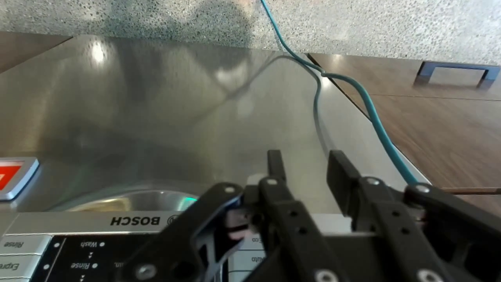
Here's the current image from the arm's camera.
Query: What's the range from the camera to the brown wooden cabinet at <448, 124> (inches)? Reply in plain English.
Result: As far as I can tell, the brown wooden cabinet at <448, 124> is 19.1 in from the camera.
